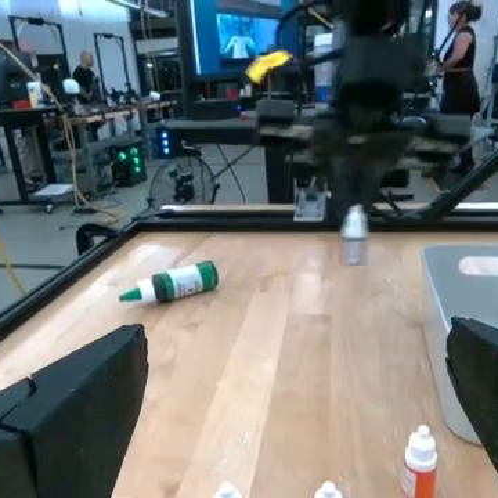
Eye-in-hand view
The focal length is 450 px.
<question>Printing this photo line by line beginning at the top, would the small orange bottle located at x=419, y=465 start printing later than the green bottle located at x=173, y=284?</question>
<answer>yes</answer>
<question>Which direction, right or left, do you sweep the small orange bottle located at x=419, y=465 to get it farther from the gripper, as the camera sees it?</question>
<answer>right</answer>
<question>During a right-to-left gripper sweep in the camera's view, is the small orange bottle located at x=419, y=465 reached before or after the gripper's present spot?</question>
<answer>before</answer>
